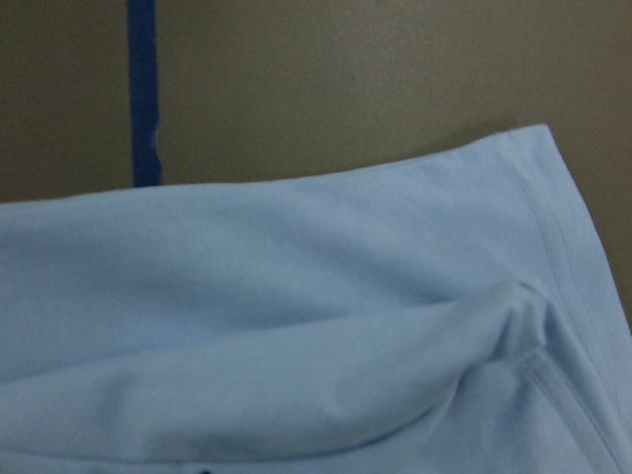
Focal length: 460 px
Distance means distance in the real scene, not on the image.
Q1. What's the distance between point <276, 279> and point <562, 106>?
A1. 0.134 metres.

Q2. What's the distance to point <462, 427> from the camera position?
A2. 0.169 metres.

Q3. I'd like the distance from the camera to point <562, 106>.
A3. 0.184 metres.

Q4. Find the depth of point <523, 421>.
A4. 0.170 metres.

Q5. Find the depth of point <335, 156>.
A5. 0.171 metres.

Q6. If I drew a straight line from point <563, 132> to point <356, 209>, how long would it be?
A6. 0.091 metres.

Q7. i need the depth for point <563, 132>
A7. 0.183 metres.

